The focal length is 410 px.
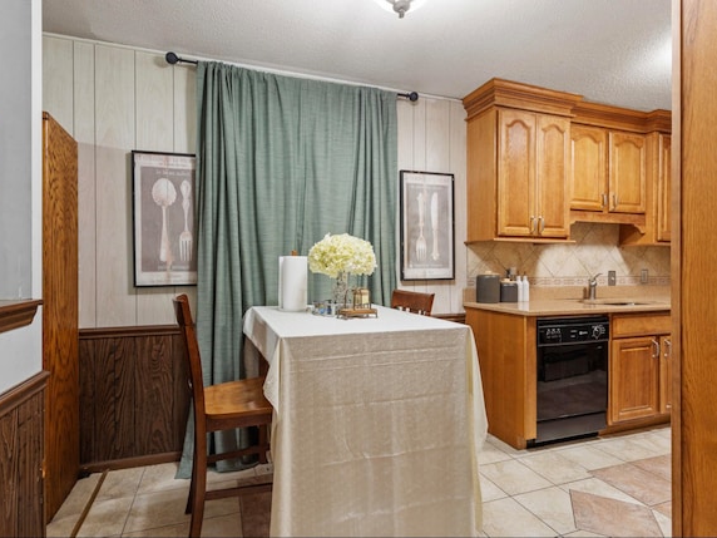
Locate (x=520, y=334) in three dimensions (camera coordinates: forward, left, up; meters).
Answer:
(2.68, -1.04, -0.42)

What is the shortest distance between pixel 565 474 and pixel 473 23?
2.59 meters

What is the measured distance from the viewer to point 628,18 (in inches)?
88.9

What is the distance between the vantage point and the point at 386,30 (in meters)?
2.32

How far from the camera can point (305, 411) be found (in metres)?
1.53

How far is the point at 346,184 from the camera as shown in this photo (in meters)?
2.80

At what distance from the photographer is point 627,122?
11.5ft

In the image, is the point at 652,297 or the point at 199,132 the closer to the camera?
the point at 199,132

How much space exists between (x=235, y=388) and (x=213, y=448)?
72 cm

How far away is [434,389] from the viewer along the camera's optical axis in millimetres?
1675

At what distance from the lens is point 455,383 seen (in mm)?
1697

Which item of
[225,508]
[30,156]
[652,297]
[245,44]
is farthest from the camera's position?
[652,297]

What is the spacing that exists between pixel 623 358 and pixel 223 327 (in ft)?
8.97

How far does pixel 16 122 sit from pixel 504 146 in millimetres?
2789

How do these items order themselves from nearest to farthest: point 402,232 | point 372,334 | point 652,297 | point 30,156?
point 30,156, point 372,334, point 402,232, point 652,297

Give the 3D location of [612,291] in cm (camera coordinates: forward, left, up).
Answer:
(377, -226, -20)

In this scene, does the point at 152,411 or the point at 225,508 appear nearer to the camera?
the point at 225,508

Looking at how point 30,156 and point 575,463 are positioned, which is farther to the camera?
point 575,463

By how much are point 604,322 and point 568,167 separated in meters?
1.20

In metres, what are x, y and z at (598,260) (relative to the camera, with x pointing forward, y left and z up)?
(3.76, -2.14, 0.08)

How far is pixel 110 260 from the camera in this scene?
2424 millimetres

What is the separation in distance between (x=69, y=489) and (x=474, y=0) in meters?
3.25

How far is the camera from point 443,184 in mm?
3185
